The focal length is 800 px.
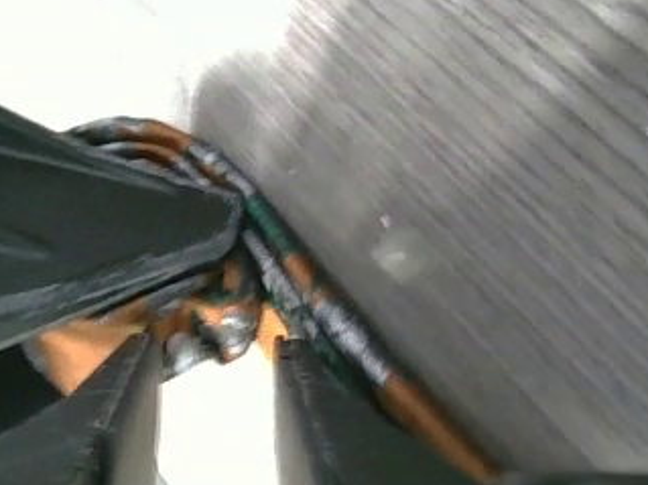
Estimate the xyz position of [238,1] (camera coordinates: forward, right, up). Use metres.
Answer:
(0.130, -0.014, 0.039)

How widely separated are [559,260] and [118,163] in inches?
3.15

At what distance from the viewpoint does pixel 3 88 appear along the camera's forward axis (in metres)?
0.26

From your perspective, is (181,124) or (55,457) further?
(181,124)

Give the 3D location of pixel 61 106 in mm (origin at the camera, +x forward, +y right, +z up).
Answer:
(218, -74, 38)

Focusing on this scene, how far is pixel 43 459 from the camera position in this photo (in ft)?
0.27

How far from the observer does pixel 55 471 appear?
79mm

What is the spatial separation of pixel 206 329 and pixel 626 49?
0.10m

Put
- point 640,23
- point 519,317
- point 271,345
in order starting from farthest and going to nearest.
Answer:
point 271,345
point 519,317
point 640,23

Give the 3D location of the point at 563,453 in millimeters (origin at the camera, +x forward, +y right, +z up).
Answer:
(118, 34, -30)

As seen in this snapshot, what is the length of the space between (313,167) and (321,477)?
0.07 metres

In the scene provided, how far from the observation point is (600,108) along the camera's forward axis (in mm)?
88

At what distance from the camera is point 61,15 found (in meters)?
0.19

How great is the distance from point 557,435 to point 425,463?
0.04 meters

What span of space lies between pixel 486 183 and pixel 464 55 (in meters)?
0.02

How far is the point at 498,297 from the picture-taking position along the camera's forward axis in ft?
0.37

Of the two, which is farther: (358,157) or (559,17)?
(358,157)

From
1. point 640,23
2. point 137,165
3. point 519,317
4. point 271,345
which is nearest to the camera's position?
point 640,23

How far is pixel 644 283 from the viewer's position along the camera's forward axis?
94mm

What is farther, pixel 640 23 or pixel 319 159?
pixel 319 159

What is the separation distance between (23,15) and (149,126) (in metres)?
0.08

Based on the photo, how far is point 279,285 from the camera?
0.15 m

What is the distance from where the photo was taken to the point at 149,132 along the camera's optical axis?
16.1 cm
